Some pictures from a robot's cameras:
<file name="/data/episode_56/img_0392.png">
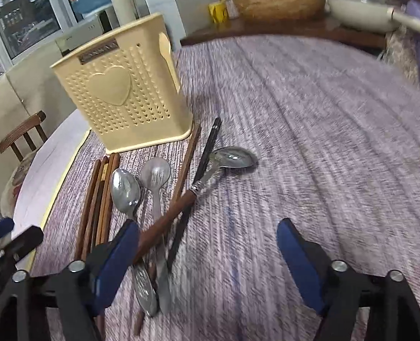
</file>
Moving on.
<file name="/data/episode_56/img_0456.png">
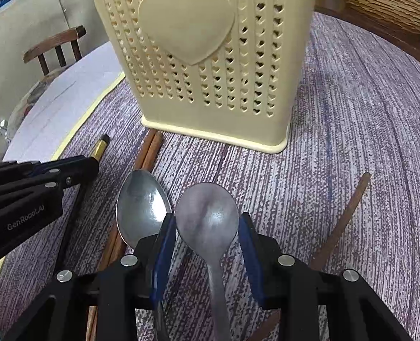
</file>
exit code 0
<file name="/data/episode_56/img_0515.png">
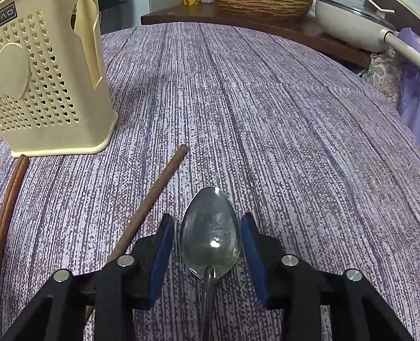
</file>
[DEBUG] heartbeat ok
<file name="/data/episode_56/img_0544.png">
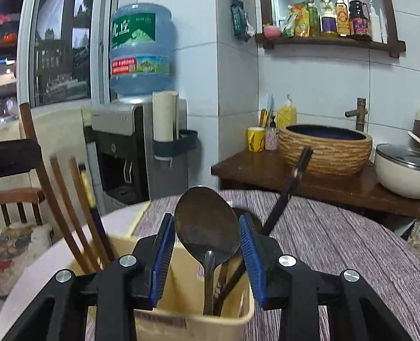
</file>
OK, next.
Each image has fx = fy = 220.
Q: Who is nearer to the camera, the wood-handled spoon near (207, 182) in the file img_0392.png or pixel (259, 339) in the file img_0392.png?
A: pixel (259, 339) in the file img_0392.png
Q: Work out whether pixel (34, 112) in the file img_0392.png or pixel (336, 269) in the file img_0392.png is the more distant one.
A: pixel (34, 112) in the file img_0392.png
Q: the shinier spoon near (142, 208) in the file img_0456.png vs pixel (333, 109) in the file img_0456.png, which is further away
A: pixel (333, 109) in the file img_0456.png
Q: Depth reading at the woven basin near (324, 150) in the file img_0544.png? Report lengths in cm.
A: 61.9 cm
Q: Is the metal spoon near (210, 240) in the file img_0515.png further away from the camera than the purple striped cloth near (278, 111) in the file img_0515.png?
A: no
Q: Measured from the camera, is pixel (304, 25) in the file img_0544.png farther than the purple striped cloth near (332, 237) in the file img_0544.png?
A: yes
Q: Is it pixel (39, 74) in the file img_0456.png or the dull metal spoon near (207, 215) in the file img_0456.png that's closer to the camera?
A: the dull metal spoon near (207, 215) in the file img_0456.png
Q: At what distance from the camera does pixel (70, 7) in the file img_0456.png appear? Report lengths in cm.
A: 54.5 cm
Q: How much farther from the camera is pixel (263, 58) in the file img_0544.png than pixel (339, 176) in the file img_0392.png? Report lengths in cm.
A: 85.0 cm
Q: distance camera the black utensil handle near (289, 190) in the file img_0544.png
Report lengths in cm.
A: 14.7 cm
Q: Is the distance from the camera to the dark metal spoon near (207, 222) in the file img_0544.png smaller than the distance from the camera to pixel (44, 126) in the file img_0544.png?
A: yes
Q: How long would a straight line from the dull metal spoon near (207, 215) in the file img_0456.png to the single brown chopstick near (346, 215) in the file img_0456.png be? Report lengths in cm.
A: 9.6 cm
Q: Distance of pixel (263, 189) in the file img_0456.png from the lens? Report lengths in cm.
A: 15.0 cm
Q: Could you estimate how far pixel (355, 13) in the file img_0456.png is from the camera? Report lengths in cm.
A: 43.7 cm
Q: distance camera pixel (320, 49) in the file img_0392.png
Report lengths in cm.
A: 40.5 cm
